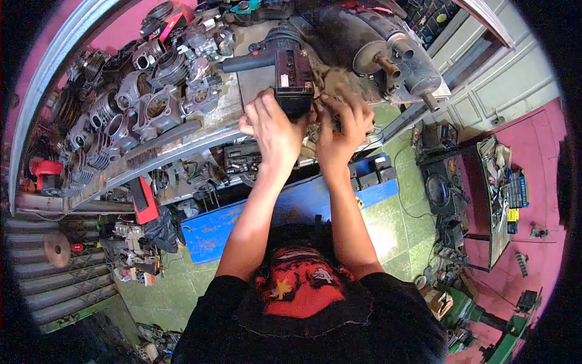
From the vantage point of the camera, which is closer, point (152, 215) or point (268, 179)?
point (268, 179)

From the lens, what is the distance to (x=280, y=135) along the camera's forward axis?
12.29 inches

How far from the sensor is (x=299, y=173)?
0.924 m

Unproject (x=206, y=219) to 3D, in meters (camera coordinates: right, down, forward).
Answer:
(-0.436, 0.203, 0.950)

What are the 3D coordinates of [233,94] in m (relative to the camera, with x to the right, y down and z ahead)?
(-0.124, -0.208, 0.393)

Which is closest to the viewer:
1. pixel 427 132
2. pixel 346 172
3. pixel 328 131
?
pixel 328 131

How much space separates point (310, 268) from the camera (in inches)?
12.46

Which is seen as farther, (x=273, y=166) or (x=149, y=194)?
(x=149, y=194)

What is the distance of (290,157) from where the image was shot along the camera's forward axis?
33.5 centimetres

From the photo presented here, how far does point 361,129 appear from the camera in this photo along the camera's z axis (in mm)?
278

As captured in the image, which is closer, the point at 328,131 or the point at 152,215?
the point at 328,131

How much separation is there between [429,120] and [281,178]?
1786 millimetres

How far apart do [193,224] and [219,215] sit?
0.614ft

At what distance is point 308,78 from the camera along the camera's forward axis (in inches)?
11.85

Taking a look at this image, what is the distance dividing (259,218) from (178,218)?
1.164 m

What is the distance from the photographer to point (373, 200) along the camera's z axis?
940mm

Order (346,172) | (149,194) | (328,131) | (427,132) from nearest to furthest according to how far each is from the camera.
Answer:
(328,131), (346,172), (149,194), (427,132)

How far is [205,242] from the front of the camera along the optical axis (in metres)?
0.935

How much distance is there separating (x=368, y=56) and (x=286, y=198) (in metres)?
0.772

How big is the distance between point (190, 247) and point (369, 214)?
1.307 meters

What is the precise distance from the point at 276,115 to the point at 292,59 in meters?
0.128

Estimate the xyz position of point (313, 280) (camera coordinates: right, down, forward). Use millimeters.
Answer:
(46, 166, 285)

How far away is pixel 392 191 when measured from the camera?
95.4 centimetres
